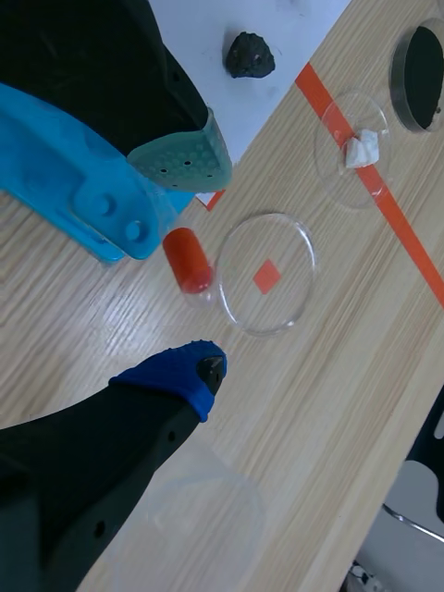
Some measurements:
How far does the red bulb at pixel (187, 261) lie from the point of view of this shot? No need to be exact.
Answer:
12 centimetres
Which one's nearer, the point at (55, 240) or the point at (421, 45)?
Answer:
The point at (55, 240)
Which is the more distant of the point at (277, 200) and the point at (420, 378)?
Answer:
The point at (420, 378)
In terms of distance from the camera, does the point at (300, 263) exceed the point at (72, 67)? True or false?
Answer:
True
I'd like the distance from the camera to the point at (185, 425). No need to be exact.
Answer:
10 centimetres
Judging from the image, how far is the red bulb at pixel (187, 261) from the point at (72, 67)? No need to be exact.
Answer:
6 centimetres
